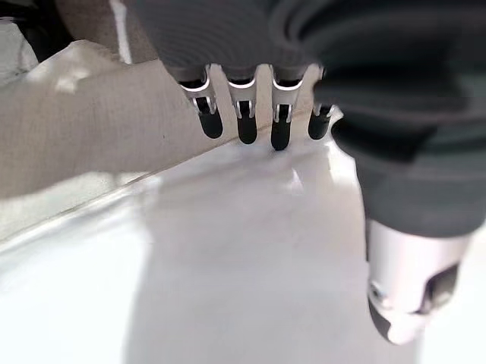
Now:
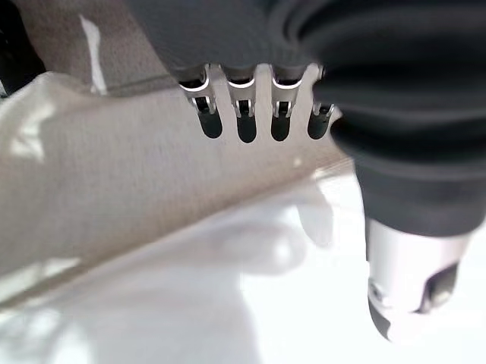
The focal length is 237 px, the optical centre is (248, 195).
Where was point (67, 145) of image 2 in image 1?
[99, 101]
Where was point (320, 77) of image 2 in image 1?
on the gripper
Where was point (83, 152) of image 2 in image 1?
[113, 107]
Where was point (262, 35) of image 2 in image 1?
on the gripper
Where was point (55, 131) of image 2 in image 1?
[88, 89]
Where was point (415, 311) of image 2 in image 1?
on the gripper
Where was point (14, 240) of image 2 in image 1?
[53, 181]
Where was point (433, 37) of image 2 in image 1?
on the gripper
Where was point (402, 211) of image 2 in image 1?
on the gripper
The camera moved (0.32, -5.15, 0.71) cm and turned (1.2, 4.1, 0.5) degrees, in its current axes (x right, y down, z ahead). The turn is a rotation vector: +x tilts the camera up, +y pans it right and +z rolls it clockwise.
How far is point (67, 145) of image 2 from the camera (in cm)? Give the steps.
In image 1: (99, 101)
Lens distortion: small
With the camera's turn undone = (99, 101) rotated by (-1.2, -4.1, -0.5) degrees = (75, 104)
Shift in y = 104 - 145 = -41 px
Pixels from centre = 104 - 195 = -91 px
Depth = (focal length · move down - pixels from centre · move ahead) / shift = (237 · (-5.15) - (-91) · 0.71) / (-41) = (-1220.55 - (-64.61)) / (-41) = -1155.94 / (-41) = 28.2 cm
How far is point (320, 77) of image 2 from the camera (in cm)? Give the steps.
In image 1: it moves with the camera, so can't triangulate
Depth by eye ≈ 6.9 cm
